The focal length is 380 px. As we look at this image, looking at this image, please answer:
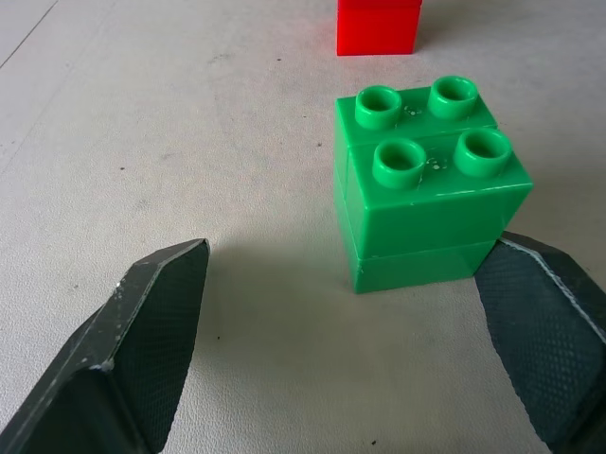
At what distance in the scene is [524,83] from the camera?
13.6cm

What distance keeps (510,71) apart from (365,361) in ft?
0.404

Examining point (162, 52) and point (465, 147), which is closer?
point (465, 147)

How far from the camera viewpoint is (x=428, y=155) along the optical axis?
77mm

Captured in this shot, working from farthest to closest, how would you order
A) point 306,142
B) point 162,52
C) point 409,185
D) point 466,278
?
point 162,52
point 306,142
point 466,278
point 409,185

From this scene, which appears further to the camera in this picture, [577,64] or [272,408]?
[577,64]

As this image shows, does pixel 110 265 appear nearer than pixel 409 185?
No

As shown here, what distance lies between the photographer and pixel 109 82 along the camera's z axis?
151 millimetres

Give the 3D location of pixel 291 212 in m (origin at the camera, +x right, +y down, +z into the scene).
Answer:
(-0.004, -0.005, 0.111)

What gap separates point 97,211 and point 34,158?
0.039m

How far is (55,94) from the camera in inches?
5.87

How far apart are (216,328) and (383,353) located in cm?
4.1

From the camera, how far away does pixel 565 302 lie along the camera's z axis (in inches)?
2.50

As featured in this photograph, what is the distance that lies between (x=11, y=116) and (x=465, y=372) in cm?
17.8

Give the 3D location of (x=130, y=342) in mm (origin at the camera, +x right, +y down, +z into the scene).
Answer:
(-28, 18, 59)

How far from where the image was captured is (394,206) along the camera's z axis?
0.069 metres

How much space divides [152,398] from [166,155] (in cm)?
8.5

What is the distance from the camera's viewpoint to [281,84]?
143 millimetres

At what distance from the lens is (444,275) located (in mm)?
94

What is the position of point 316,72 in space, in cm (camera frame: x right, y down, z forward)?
(0.5, -6.2, 14.7)

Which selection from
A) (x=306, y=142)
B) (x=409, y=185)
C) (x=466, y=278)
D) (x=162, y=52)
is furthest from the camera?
(x=162, y=52)

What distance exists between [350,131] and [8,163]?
122 millimetres

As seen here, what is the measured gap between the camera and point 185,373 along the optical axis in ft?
0.243
